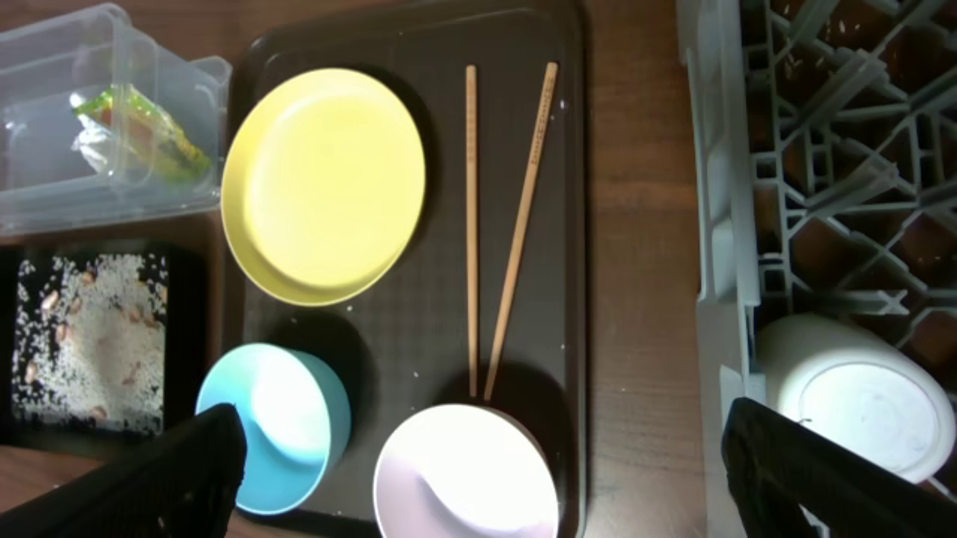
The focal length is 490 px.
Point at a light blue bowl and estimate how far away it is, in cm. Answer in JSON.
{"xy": [280, 480], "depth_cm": 36.5}
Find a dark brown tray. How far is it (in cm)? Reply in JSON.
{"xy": [391, 338], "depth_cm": 36.6}
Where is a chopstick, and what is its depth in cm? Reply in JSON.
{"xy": [554, 66], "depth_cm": 33.7}
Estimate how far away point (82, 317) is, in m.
0.468
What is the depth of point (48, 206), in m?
0.411
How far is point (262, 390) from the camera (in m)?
0.387
